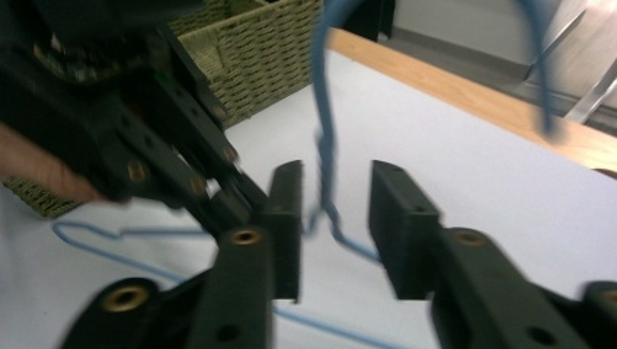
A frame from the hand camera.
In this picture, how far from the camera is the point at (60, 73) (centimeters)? 10.1 cm
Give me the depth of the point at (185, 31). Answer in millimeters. 535 mm
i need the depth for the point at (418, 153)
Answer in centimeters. 34.3 cm
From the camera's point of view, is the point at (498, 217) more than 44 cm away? no
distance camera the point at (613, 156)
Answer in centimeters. 34.8 cm
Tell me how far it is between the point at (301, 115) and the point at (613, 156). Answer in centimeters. 35.4 cm
